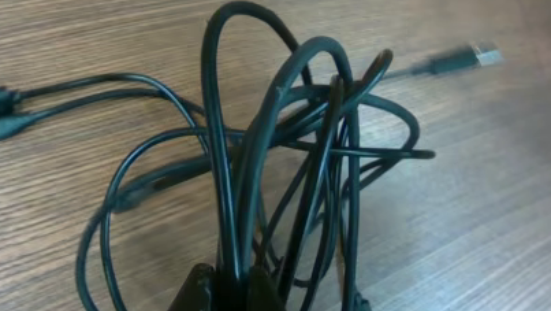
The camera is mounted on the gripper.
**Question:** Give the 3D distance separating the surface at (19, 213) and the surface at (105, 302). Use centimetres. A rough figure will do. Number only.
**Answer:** 6

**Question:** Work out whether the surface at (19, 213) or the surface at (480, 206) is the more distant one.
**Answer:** surface at (480, 206)

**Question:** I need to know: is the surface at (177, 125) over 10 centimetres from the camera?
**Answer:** Yep.

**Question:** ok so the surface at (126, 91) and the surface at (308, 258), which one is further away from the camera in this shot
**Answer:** surface at (308, 258)

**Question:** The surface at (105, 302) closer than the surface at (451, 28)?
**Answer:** Yep.

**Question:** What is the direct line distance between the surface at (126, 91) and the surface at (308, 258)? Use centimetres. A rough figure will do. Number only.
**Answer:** 14

